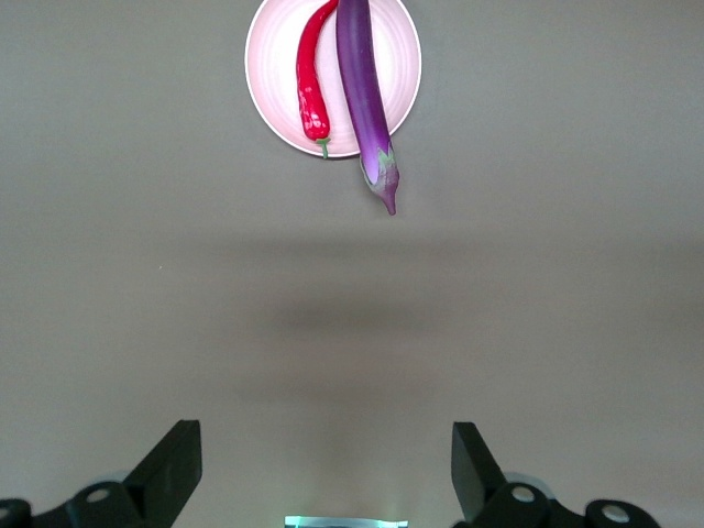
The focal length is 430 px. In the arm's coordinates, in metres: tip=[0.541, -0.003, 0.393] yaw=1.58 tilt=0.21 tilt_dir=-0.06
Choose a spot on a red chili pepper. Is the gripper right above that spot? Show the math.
Red chili pepper: pixel (311, 105)
Where the gripper would land: (351, 227)
Error right in the picture ≈ -0.041 m
Error up in the picture ≈ 0.145 m
Picture right, in the arm's axes = (cos(yaw), sin(yaw)) = (cos(1.58), sin(1.58)) = (-0.009, 1.000)
Picture up, in the arm's axes = (-sin(yaw), cos(yaw)) = (-1.000, -0.009)
Move = error right × picture right + error up × picture up = -0.041 × (-0.009, 1.000) + 0.145 × (-1.000, -0.009) = (-0.145, -0.042) m
Target = tip + move = (0.541, -0.003) + (-0.145, -0.042) = (0.396, -0.045) m
Length of the move = √((-0.145)² + (-0.042)²) = 0.151 m
Lined up (within 0.02 m)? 0.151 ≥ 0.02, so no
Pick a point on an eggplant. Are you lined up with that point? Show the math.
Eggplant: pixel (353, 30)
Where the gripper would land: (351, 227)
Error right in the picture ≈ 0.008 m
Error up in the picture ≈ 0.217 m
Picture right, in the arm's axes = (cos(yaw), sin(yaw)) = (cos(1.58), sin(1.58)) = (-0.009, 1.000)
Picture up, in the arm's axes = (-sin(yaw), cos(yaw)) = (-1.000, -0.009)
Move = error right × picture right + error up × picture up = 0.008 × (-0.009, 1.000) + 0.217 × (-1.000, -0.009) = (-0.217, 0.006) m
Target = tip + move = (0.541, -0.003) + (-0.217, 0.006) = (0.324, 0.003) m
Length of the move = √((-0.217)² + 0.006²) = 0.217 m
Lined up (within 0.02 m)? 0.217 ≥ 0.02, so no
